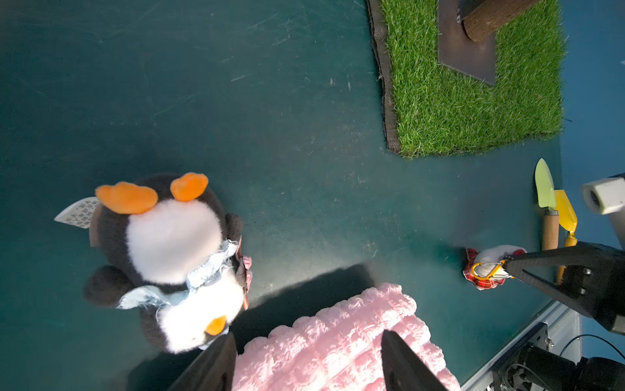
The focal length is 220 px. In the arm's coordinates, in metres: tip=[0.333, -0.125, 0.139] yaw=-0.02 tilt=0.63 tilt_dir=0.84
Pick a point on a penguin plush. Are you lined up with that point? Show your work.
Penguin plush: pixel (168, 257)
Going straight down, the gripper lands at: (253, 264)
Offset right in the image ≈ -0.059 m
Offset up in the image ≈ 0.025 m
Image right, in the arm's axes = (cos(yaw), sin(yaw)) = (cos(-0.02), sin(-0.02)) = (1.000, -0.020)
Image up, in the arm's axes = (-sin(yaw), cos(yaw)) = (0.020, 1.000)
Move = offset right × image right + offset up × image up = -0.059 × (1.000, -0.020) + 0.025 × (0.020, 1.000) = (-0.058, 0.026) m
New position = tip + move = (0.333, -0.125) + (-0.058, 0.026) = (0.275, -0.099) m
Length of the move = √((-0.058)² + 0.026²) = 0.064 m
Lined up (within 0.02 m)? 0.064 ≥ 0.02, so no
